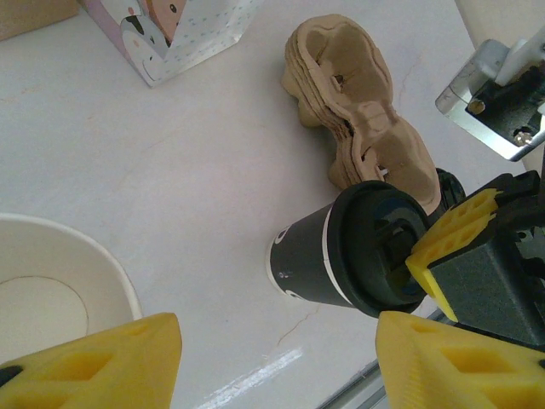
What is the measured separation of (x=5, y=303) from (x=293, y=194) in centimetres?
22.9

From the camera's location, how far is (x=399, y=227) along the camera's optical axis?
0.207m

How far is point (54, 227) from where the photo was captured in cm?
11.2

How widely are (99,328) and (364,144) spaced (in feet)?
0.868

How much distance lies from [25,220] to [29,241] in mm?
23

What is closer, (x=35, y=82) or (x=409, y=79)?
(x=35, y=82)

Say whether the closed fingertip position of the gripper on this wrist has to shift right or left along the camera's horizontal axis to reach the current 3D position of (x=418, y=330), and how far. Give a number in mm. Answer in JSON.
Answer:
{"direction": "right", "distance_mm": 33}

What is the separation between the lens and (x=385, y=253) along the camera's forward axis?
192 millimetres

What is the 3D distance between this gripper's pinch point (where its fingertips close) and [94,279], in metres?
0.097

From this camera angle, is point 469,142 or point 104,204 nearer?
point 104,204

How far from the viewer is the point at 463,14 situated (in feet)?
2.183

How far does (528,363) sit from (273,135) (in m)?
0.289

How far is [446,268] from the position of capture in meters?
0.160

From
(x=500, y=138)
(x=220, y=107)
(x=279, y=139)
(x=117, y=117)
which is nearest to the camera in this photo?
(x=500, y=138)

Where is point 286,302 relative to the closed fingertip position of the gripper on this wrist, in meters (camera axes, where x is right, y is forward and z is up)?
(0.010, 0.199, -0.051)

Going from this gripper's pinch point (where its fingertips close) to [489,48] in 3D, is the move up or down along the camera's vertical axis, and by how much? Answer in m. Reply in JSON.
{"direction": "up", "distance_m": 0.091}

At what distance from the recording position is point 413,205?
8.72 inches

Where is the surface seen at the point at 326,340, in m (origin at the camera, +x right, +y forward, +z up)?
(0.049, 0.304, -0.124)

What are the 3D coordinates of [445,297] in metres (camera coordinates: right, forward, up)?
(0.088, 0.168, -0.048)

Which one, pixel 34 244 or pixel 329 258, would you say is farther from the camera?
pixel 329 258

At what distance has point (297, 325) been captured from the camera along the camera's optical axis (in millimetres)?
292

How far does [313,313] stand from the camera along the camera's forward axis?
0.304 metres

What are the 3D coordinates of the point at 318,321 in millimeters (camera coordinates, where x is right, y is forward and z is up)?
(41, 304, -107)

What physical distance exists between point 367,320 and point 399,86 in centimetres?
32.1

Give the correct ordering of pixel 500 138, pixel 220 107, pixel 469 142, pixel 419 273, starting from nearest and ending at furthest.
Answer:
pixel 500 138 < pixel 419 273 < pixel 220 107 < pixel 469 142

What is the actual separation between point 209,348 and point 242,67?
10.14 inches

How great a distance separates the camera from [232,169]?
29.7 centimetres
